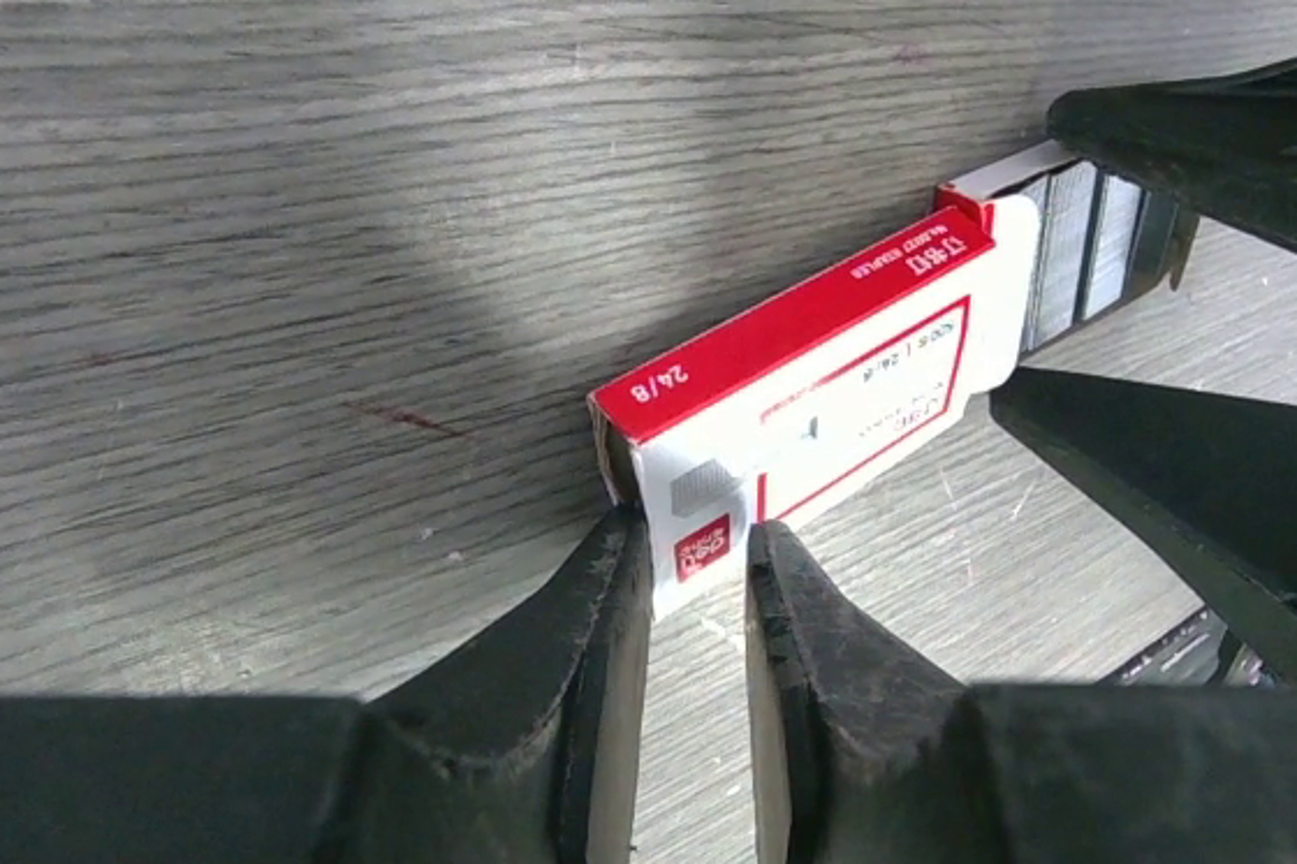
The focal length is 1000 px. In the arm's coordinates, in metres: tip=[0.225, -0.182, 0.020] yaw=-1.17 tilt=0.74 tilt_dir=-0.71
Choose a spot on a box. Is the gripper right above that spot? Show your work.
Box: at (770, 413)
Where the gripper would land: (689, 533)
Gap right in the picture ≈ 0.010 m
Gap up in the picture ≈ 0.019 m
Picture right, in the arm's axes = (cos(yaw), sin(yaw)) = (cos(-1.17), sin(-1.17)) = (0.390, -0.921)
Picture up, in the arm's axes = (-sin(yaw), cos(yaw)) = (0.921, 0.390)
Move = gap right · picture right + gap up · picture up = 0.010 · (0.390, -0.921) + 0.019 · (0.921, 0.390) = (0.021, -0.002) m
New position = tip + move = (0.225, -0.182) + (0.021, -0.002) = (0.246, -0.184) m
Length of the move = √(0.021² + (-0.002)²) = 0.021 m
Lined up (within 0.02 m)? 0.021 ≥ 0.02, so no
